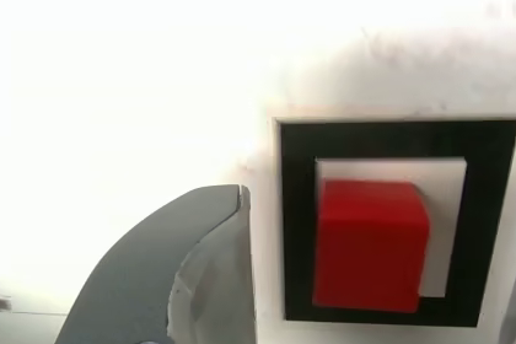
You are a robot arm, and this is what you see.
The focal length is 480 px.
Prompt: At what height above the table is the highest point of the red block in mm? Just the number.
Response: 39

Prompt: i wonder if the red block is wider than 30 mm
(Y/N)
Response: Y

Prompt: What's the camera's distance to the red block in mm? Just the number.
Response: 183

